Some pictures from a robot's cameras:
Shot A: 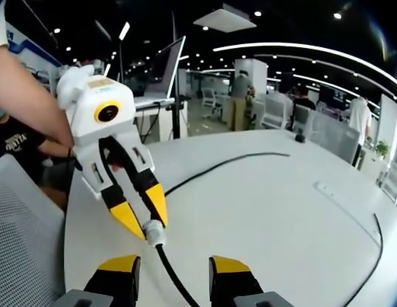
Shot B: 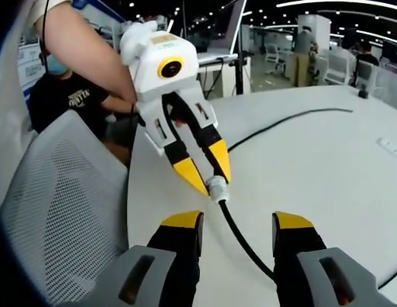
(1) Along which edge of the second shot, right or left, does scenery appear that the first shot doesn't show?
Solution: left
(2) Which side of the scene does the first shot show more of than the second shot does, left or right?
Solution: right
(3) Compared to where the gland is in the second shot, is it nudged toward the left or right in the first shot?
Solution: left
